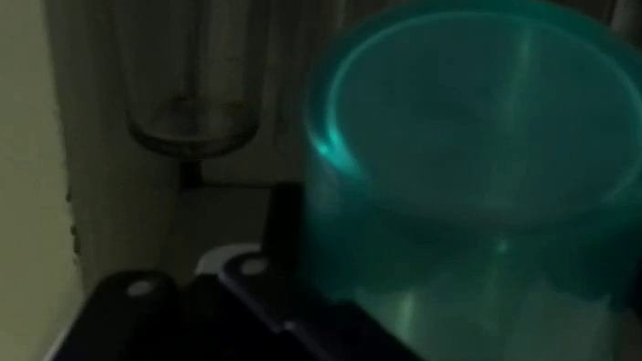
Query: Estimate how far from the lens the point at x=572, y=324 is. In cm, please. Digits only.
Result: 13.7
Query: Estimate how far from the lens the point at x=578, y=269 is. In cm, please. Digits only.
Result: 12.9
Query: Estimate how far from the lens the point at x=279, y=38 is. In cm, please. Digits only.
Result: 36.7
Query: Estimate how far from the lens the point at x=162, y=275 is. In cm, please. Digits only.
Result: 11.7
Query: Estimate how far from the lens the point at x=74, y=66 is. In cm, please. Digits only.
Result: 22.3
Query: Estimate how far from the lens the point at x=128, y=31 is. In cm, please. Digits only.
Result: 30.3
